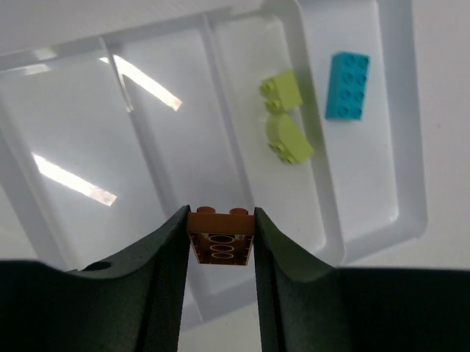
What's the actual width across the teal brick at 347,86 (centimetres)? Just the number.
3.6
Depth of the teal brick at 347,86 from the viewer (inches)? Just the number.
11.0
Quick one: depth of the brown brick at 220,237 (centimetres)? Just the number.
13.6
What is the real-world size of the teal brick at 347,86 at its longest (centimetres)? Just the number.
6.3
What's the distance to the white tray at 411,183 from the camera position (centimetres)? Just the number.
32.5
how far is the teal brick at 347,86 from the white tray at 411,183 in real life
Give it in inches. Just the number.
5.5
